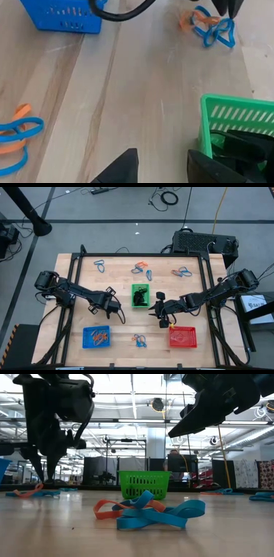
Side of the green basket near (x=270, y=111) with respect to the end effector: left or right?
[A] left
[B] right
Answer:
B
How far does the hand need to go straight ahead to be even with the green basket near (x=270, y=111)?
[A] 52 mm
[B] 119 mm
[C] 34 mm
[D] 78 mm
Answer:
B
